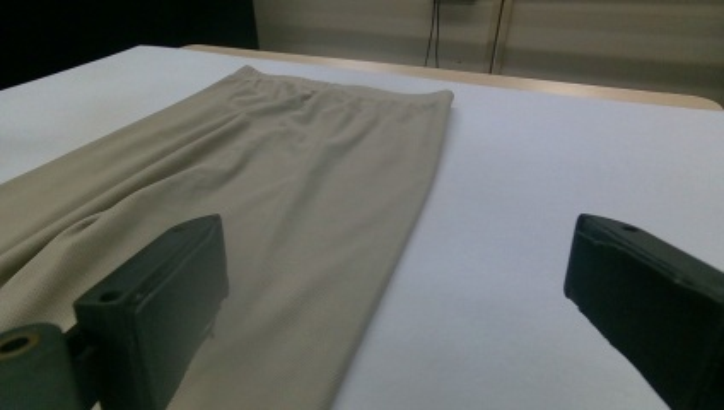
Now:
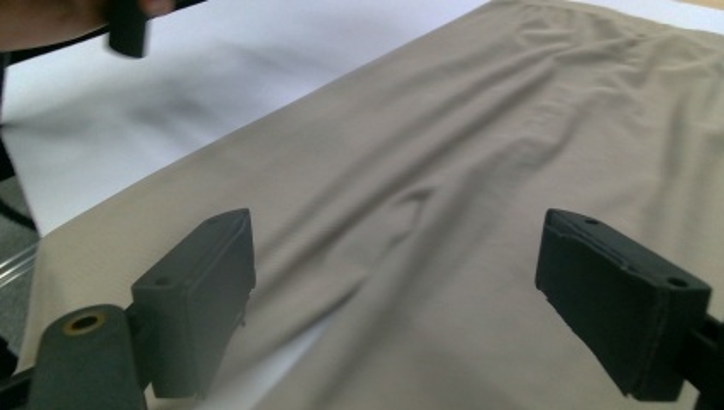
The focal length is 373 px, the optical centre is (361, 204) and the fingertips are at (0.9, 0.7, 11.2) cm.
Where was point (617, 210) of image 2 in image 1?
[262, 204]
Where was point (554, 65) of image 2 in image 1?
[246, 118]
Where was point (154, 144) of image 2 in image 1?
out of view
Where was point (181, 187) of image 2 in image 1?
out of view
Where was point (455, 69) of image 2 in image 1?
[172, 132]
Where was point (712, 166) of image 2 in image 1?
[328, 164]
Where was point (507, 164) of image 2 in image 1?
[181, 189]
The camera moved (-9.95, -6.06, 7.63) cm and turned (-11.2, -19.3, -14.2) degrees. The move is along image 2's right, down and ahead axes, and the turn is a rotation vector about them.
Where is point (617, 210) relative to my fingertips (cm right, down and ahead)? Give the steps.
In image 1: (262, 204)
Lens distortion: small
Corrected for the turn = (262, 204) rotated by (11.2, 19.3, 14.2) degrees = (400, 123)
Parallax in x = 400 - 617 = -217 px
Pixels from centre = 400 - 361 = 39 px
Depth = (focal length · move right - pixels from centre · move ahead) / parallax = (373 · (-9.95) - 39 · 7.63) / (-217) = (-3711.35 - 297.57) / (-217) = -4008.92 / (-217) = 18.5 cm
Right of the camera = (x - centre x) · depth / focal length = (617 - 361) · 18.5 / 373 = 12.7 cm
Down from the camera = (y - centre y) · depth / focal length = (210 - 204) · 18.5 / 373 = 0.3 cm
From the fingertips = (right, down, depth) - fingertips = (12.7, 0.3, 18.5) - (0.9, 0.7, 11.2) = (11.8, -0.4, 7.3) cm
Would closing now pinch that exact spot? no
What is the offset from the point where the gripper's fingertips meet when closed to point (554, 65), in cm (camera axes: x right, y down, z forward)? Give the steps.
In image 1: (246, 118)
Lens distortion: small
Corrected for the turn = (246, 118) rotated by (11.2, 19.3, 14.2) degrees = (405, 30)
Parallax in x = 405 - 554 = -149 px
Pixels from centre = 405 - 361 = 44 px
Depth = (focal length · move right - pixels from centre · move ahead) / parallax = (373 · (-9.95) - 44 · 7.63) / (-149) = (-3711.35 - 335.72) / (-149) = -4047.07 / (-149) = 27.2 cm
Right of the camera = (x - centre x) · depth / focal length = (554 - 361) · 27.2 / 373 = 14.1 cm
Down from the camera = (y - centre y) · depth / focal length = (65 - 204) · 27.2 / 373 = -10.1 cm
From the fingertips = (right, down, depth) - fingertips = (14.1, -10.1, 27.2) - (0.9, 0.7, 11.2) = (13.2, -10.8, 16.0) cm
Would closing now pinch that exact spot? no
